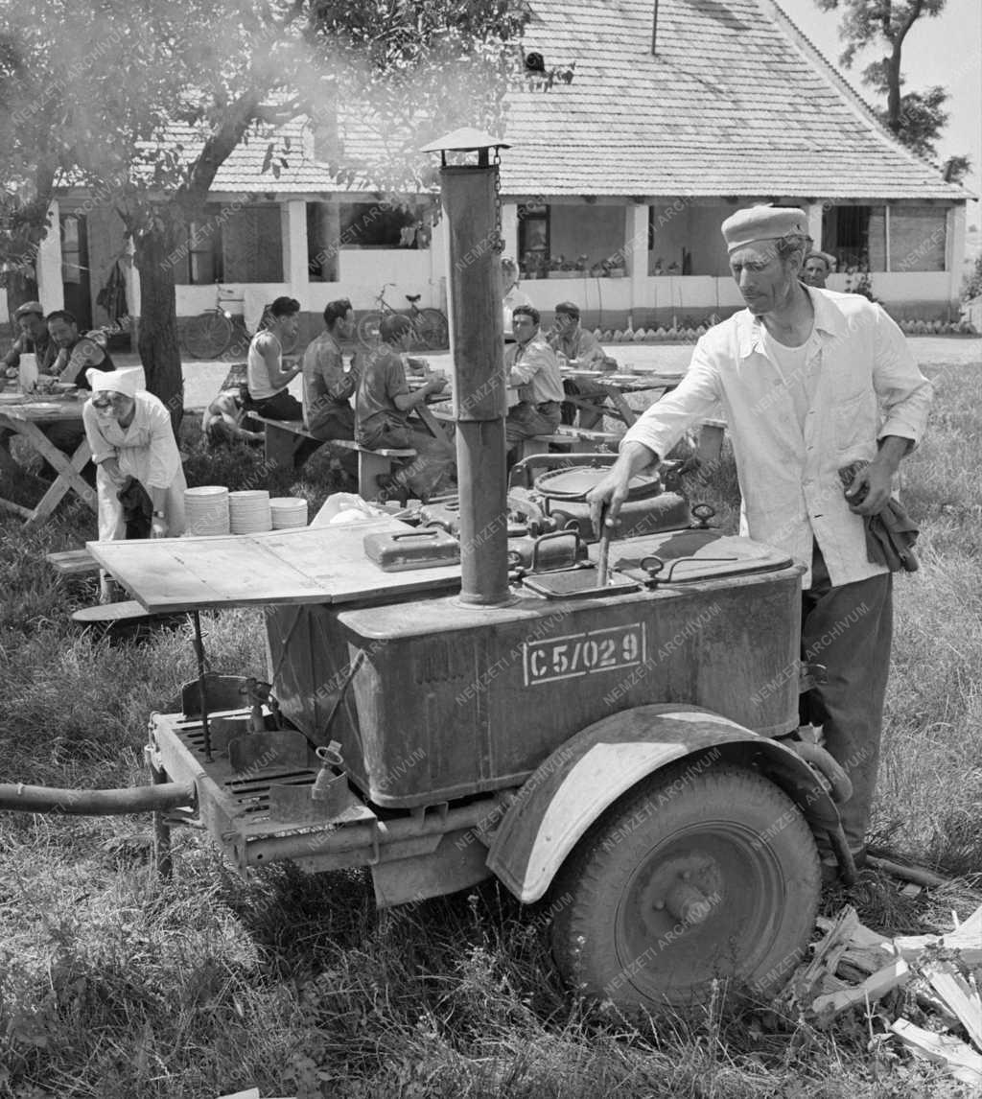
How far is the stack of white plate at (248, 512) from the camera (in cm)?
775.8
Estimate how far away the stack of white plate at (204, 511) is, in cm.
757.8
